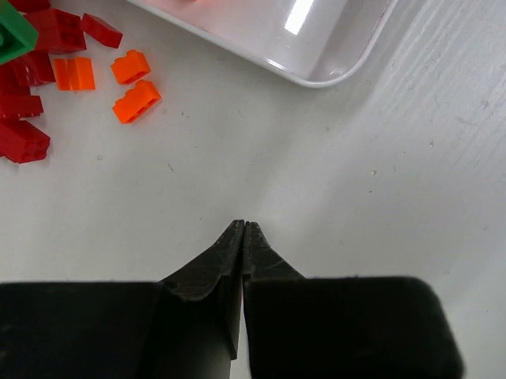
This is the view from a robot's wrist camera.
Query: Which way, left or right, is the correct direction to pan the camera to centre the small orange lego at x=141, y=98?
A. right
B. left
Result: B
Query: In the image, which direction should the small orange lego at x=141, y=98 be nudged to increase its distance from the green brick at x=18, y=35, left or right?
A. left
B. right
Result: B
